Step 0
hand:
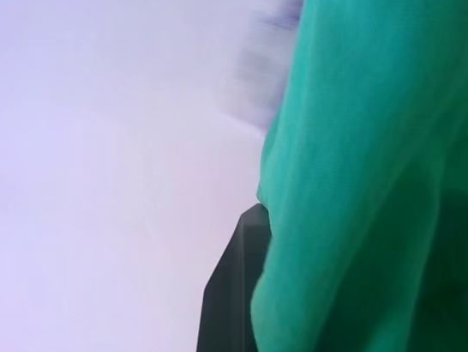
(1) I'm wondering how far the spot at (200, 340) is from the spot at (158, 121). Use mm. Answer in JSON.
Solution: {"result_mm": 443}
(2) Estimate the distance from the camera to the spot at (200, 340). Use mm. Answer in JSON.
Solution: {"result_mm": 60}
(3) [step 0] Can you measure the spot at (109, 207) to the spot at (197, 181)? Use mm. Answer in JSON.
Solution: {"result_mm": 136}
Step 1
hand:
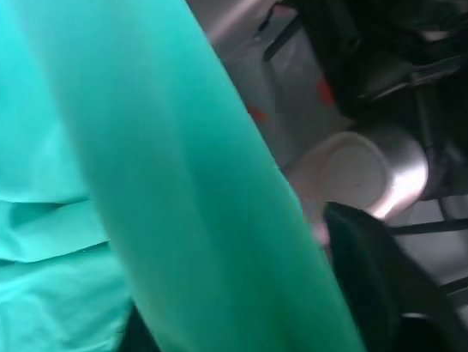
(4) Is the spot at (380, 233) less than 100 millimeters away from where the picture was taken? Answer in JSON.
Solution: {"result": true}
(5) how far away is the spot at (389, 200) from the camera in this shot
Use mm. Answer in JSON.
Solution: {"result_mm": 276}
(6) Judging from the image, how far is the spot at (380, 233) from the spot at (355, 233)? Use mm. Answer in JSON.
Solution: {"result_mm": 6}
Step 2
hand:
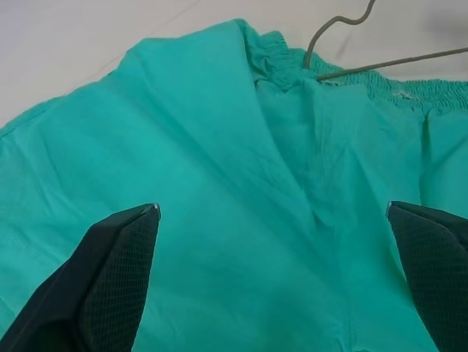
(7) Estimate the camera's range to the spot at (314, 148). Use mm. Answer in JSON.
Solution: {"result_mm": 228}
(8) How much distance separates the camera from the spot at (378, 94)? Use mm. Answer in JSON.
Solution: {"result_mm": 292}
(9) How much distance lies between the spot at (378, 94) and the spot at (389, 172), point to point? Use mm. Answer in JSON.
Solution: {"result_mm": 100}
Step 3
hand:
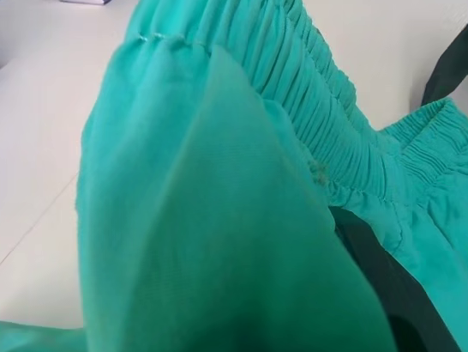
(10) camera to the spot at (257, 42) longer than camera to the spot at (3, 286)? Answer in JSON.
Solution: {"result": false}
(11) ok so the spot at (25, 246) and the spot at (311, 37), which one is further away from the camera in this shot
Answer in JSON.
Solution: {"result": "spot at (25, 246)"}
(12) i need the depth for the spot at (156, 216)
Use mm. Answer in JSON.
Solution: {"result_mm": 70}
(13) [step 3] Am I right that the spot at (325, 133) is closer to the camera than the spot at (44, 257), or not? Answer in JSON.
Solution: {"result": true}
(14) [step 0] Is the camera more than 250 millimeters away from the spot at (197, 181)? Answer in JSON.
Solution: {"result": true}
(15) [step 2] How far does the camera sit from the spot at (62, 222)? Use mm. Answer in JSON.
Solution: {"result_mm": 213}
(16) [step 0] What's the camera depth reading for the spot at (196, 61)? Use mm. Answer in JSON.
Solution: {"result_mm": 454}
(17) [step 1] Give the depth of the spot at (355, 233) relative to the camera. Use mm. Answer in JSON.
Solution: {"result_mm": 77}
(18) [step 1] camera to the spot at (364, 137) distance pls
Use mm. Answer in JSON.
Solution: {"result_mm": 292}
